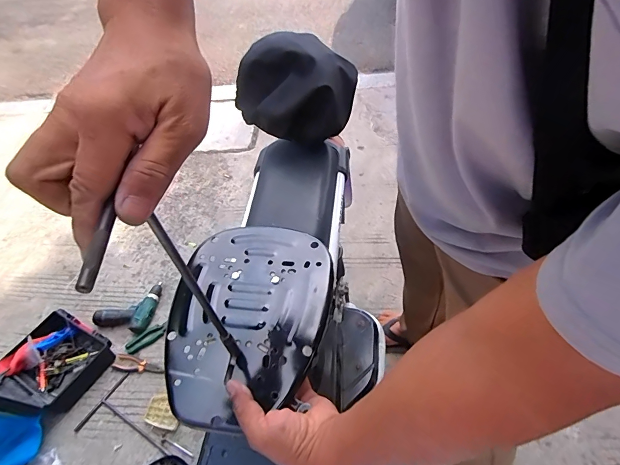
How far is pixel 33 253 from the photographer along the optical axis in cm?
154.5

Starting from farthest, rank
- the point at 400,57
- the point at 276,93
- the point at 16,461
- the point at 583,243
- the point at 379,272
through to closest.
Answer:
1. the point at 379,272
2. the point at 16,461
3. the point at 276,93
4. the point at 400,57
5. the point at 583,243

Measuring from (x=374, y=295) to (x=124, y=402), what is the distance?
0.84 meters

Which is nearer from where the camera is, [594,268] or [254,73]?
[594,268]

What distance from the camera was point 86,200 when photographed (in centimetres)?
21.9

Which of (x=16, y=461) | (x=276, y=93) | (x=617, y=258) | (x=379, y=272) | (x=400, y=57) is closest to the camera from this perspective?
(x=617, y=258)

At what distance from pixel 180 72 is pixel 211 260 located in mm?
367

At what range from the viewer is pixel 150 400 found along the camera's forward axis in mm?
1085

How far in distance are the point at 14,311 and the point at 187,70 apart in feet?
5.02

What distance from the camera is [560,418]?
8.68 inches

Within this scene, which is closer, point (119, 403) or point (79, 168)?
point (79, 168)

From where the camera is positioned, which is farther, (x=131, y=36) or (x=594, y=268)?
(x=131, y=36)

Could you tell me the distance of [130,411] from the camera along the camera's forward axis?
107.1 cm

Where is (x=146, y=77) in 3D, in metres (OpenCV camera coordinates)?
(-0.098, -0.092, 0.219)

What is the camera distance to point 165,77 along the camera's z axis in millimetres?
226

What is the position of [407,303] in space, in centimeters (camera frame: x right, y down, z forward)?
(25.9, 18.8, 100.3)

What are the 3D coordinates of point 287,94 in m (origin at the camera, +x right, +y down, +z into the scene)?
(-0.044, -0.265, 0.714)

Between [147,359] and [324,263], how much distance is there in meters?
0.90

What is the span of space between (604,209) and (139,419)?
1.20 metres

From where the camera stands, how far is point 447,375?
0.26 meters

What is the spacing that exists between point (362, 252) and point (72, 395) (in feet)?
3.45

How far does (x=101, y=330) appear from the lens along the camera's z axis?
1254mm

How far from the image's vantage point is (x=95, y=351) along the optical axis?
120.0 centimetres
